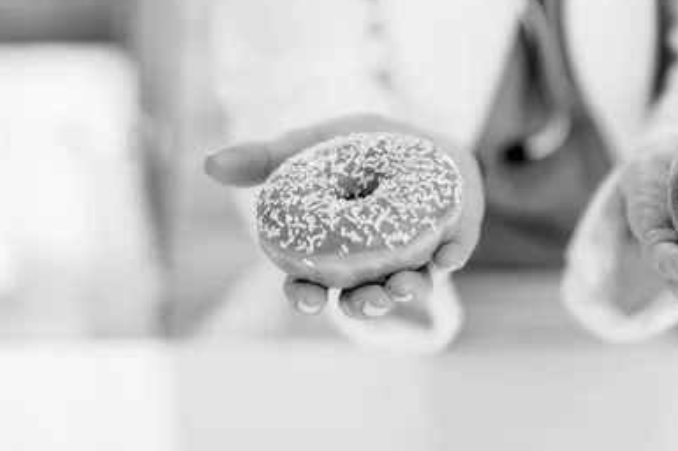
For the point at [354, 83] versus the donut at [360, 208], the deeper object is the point at [354, 83].
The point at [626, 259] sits 0.893 m from the camera.
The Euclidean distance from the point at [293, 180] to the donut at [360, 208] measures 0.034 m.
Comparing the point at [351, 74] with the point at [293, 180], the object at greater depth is the point at [351, 74].
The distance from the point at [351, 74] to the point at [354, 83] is 0.006 m.
